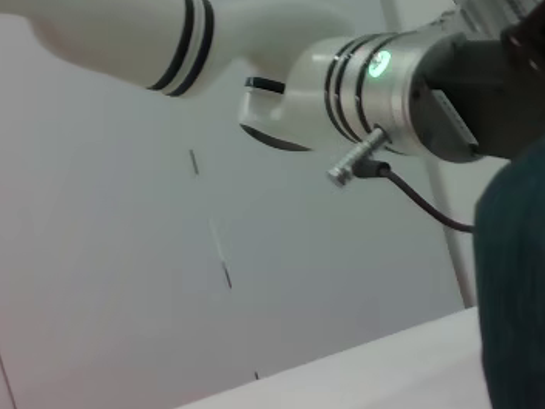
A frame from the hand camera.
* **the surface at (45, 71) range from camera (meters):** 1.39
* **farther of the surface at (388, 48) and the surface at (82, 152):** surface at (82, 152)
* **point-to-point distance the surface at (156, 167)–the surface at (45, 71) (meters):** 0.21
* **the surface at (187, 158) camera depth (meters):** 1.42
* **sensor-to-surface at (64, 253) distance (meters):** 1.41
* **distance from camera to the surface at (156, 167) (meters):** 1.41
